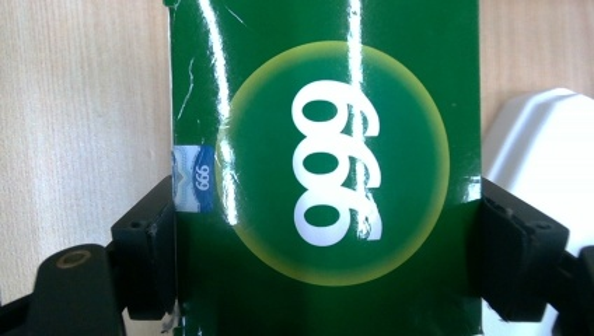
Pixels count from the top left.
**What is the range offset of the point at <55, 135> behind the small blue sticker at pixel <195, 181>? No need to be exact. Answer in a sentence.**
From the viewpoint, the point at <55, 135> is farther than the small blue sticker at pixel <195, 181> by approximately 8 centimeters.

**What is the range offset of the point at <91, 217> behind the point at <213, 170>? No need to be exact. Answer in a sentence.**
From the viewpoint, the point at <91, 217> is farther than the point at <213, 170> by approximately 8 centimeters.

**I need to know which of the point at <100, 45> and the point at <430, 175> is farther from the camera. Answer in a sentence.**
In terms of distance to the camera, between the point at <100, 45> and the point at <430, 175> the larger belongs to the point at <100, 45>.

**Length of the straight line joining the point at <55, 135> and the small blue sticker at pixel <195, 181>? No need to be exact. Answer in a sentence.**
The distance separating the point at <55, 135> and the small blue sticker at pixel <195, 181> is roughly 12 centimeters.

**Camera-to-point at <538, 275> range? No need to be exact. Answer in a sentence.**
Measured from the camera, the point at <538, 275> is 7 centimeters away.

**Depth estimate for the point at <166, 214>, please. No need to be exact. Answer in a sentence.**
The point at <166, 214> sits 7 centimeters from the camera.

